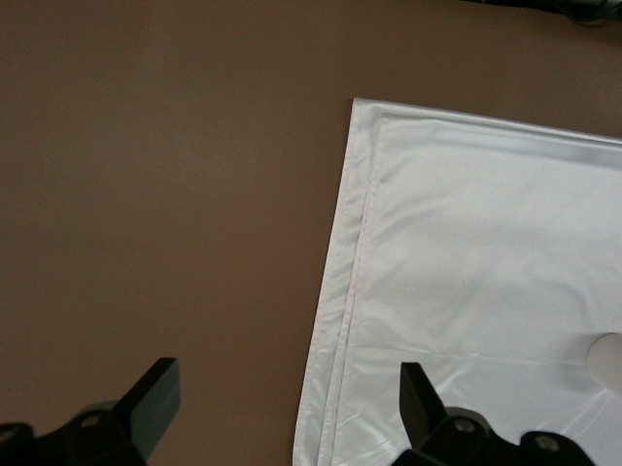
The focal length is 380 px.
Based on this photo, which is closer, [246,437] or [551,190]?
[551,190]

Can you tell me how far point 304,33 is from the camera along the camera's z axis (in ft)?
1.746

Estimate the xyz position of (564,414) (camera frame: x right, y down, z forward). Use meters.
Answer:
(0.403, 0.285, 0.602)

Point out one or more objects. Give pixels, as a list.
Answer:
- mug [608, 356]

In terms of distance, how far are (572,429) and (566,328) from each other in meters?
0.172

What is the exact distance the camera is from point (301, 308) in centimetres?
58.2

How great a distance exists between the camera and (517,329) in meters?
0.584

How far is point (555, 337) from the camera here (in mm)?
585

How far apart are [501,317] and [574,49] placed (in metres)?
0.403

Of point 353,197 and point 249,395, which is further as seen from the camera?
point 249,395

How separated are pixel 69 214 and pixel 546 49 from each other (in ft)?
2.424

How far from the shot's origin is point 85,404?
60.3 cm

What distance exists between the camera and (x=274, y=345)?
59.0cm

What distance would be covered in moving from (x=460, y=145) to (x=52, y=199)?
0.611 m

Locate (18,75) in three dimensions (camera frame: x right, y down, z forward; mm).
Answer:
(-426, -234, 540)

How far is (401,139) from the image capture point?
0.544 metres

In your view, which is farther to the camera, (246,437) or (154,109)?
(246,437)

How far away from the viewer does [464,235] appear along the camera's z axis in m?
0.565
